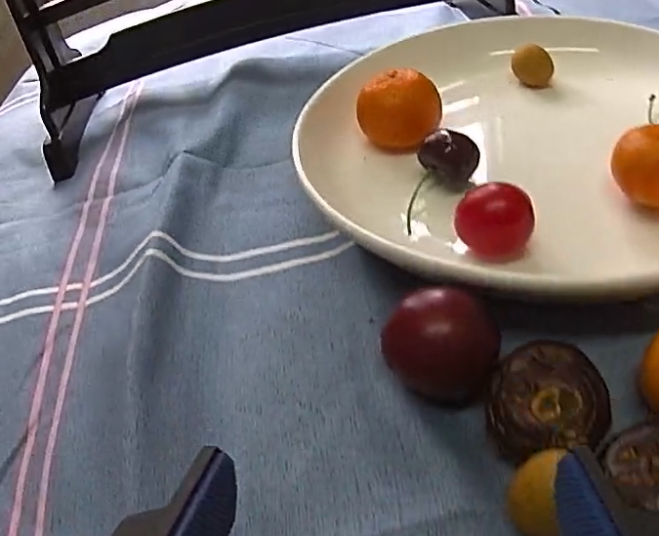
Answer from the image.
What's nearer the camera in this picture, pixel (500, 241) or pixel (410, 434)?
pixel (410, 434)

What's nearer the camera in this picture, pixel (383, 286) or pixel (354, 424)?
pixel (354, 424)

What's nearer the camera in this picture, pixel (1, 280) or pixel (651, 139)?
pixel (651, 139)

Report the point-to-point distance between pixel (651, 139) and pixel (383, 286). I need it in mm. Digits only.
131

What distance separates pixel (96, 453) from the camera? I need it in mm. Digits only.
210

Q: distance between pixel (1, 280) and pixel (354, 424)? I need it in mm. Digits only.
227

